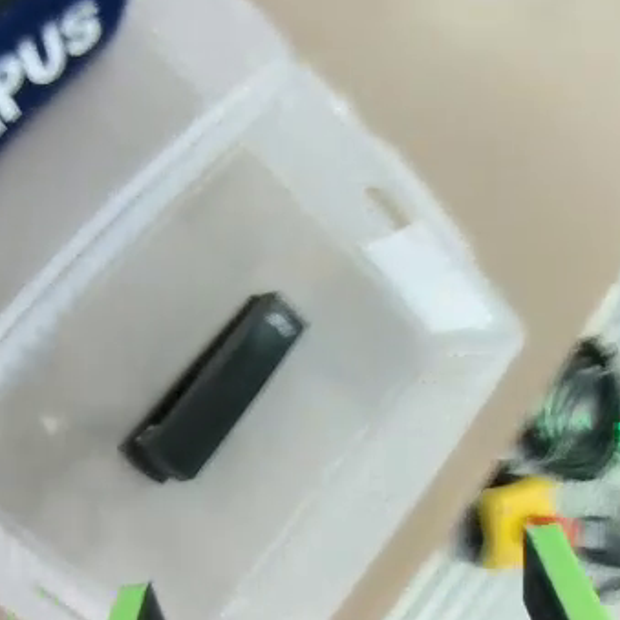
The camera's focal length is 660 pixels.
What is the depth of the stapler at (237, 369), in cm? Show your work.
Real size ~ 12.7 cm
Edge pixels: (145, 474), (291, 308)
Size in the image = sqrt((291 - 145)**2 + (474 - 308)**2) = 221 px
Distance = focal length * real size / size in the image = 660 * 12.7 / 221 = 37.9 cm
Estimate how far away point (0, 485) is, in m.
0.333
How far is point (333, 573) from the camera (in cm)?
37.9
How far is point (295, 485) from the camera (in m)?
0.433
